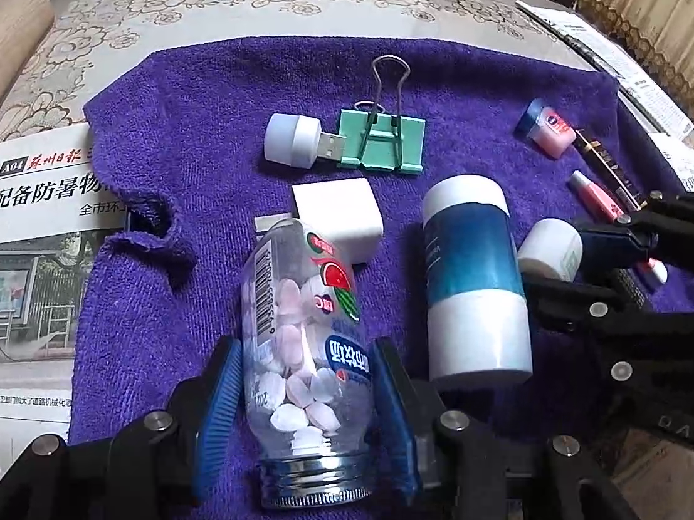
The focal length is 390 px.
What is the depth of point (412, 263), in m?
0.153
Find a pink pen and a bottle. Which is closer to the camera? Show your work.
Pink pen: at (591, 195), depth ≈ 17.5 cm
Bottle: at (309, 393), depth ≈ 8.9 cm
Depths: 8.9 < 17.5
Closer to the camera: bottle
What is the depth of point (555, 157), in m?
0.196
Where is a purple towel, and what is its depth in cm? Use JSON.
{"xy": [177, 130], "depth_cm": 16.1}
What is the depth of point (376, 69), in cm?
19.5
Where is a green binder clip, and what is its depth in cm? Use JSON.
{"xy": [382, 141], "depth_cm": 17.1}
